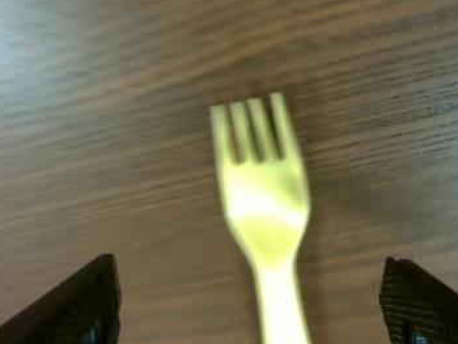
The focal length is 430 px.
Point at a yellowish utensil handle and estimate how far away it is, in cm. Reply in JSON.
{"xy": [275, 322], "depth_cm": 15.7}
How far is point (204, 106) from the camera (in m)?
0.13
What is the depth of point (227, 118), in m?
0.13
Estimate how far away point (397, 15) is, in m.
0.12
